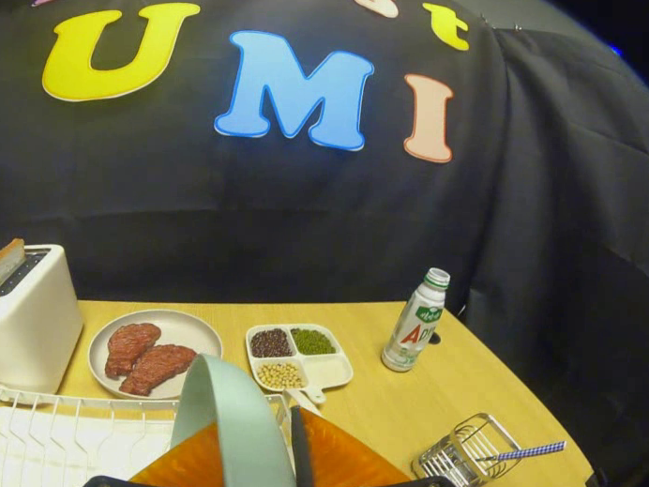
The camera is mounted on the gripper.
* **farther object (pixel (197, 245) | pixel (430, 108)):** pixel (430, 108)
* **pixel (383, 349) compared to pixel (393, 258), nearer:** pixel (383, 349)
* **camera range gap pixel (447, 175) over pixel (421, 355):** 0.31 m
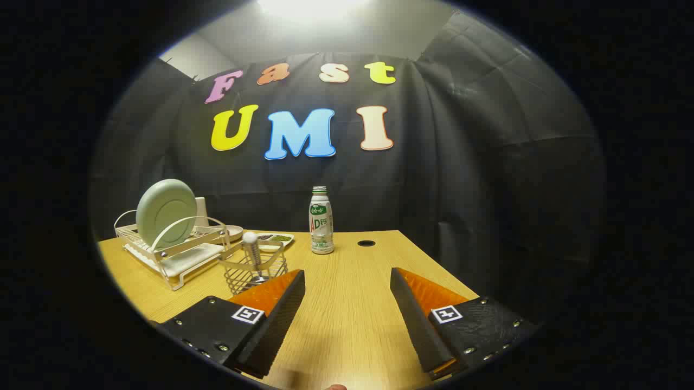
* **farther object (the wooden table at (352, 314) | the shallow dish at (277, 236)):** the shallow dish
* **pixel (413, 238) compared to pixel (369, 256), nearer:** pixel (369, 256)
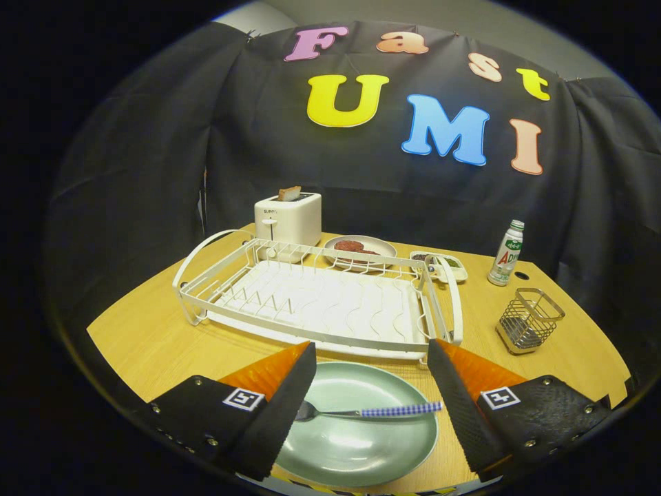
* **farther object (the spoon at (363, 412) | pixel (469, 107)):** pixel (469, 107)
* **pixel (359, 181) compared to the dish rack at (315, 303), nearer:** the dish rack at (315, 303)
